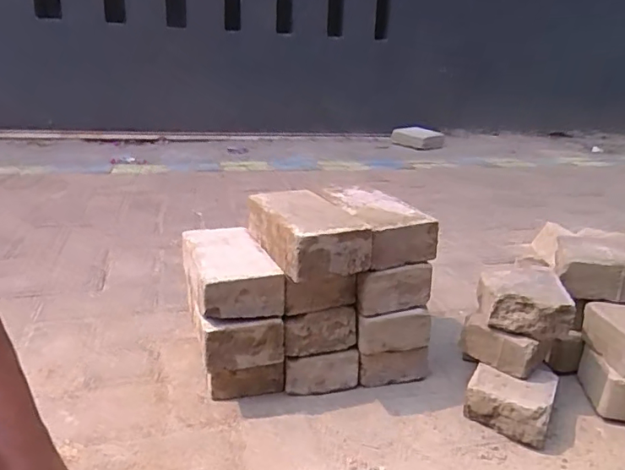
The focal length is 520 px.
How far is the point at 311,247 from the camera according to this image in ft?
2.057

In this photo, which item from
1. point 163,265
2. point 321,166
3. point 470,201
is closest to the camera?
point 163,265

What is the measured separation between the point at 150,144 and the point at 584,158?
2037mm

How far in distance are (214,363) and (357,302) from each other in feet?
0.674

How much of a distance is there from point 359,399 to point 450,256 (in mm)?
549

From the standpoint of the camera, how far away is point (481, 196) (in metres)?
1.691

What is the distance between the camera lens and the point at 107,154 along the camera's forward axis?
2.109m

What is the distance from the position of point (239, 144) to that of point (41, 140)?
0.820 metres

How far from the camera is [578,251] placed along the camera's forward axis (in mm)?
770

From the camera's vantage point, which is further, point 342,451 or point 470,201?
point 470,201

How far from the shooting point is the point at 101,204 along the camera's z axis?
146.7 centimetres

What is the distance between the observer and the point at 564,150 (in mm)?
2498

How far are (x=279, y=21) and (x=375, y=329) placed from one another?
226.9cm

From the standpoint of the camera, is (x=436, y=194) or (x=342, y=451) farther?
(x=436, y=194)

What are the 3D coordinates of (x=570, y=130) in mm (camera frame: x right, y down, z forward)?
(1208, -488, 2433)

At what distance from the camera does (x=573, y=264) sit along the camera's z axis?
2.467 ft

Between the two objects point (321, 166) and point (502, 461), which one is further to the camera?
point (321, 166)

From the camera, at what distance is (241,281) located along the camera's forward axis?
0.644 meters

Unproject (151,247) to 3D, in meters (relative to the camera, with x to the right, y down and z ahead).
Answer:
(-0.373, 0.028, 1.206)

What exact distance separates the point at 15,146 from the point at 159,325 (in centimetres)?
167.2

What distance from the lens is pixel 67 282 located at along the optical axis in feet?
3.389

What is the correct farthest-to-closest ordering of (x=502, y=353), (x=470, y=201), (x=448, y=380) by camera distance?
(x=470, y=201)
(x=448, y=380)
(x=502, y=353)

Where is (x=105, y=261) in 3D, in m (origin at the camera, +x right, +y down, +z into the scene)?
(-0.447, 0.057, 1.121)
